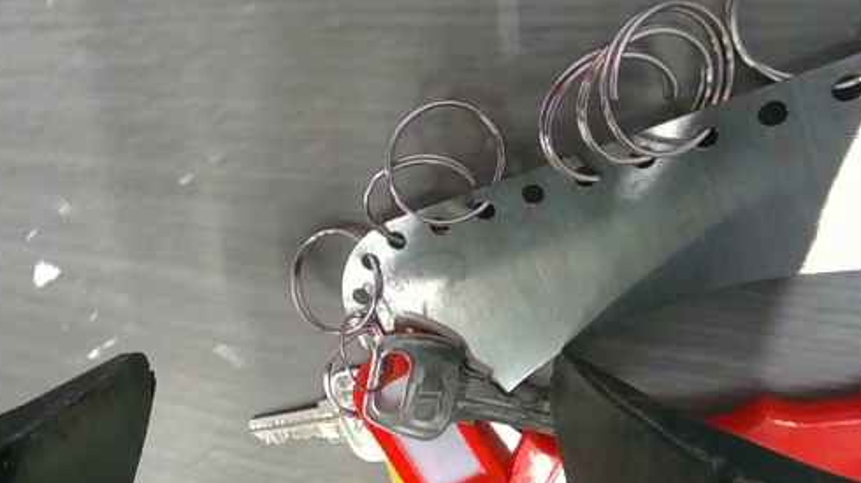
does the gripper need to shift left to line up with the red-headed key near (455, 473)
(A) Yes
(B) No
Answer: B
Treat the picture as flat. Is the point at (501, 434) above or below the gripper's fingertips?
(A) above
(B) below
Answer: B
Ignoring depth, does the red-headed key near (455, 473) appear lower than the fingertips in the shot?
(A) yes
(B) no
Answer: A
